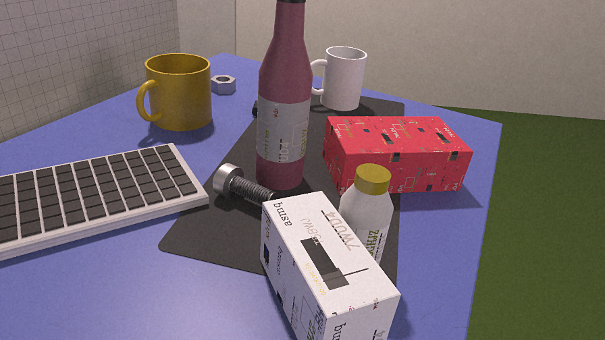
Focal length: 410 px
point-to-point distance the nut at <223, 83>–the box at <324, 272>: 19.7 inches
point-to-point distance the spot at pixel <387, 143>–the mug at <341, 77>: 8.6 inches
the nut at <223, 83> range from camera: 28.5 inches
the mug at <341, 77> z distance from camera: 26.9 inches
